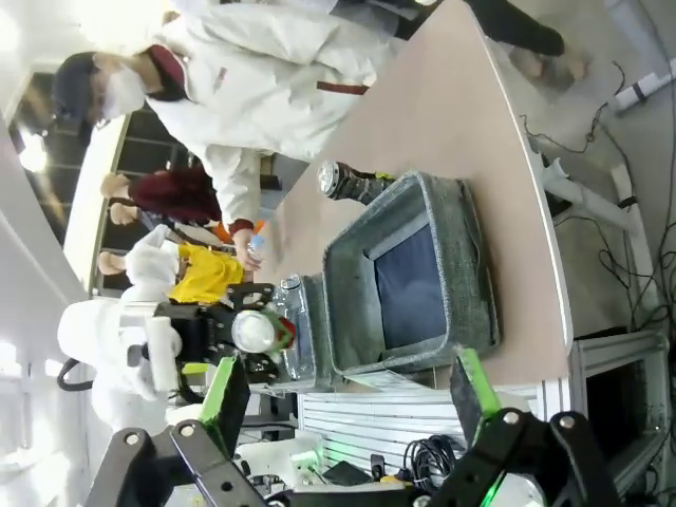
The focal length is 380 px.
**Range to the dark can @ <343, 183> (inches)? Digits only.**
22.8

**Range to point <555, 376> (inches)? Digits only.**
13.3

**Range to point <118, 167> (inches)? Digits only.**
197.1

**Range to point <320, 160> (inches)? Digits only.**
37.3

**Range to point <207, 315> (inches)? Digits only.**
17.5

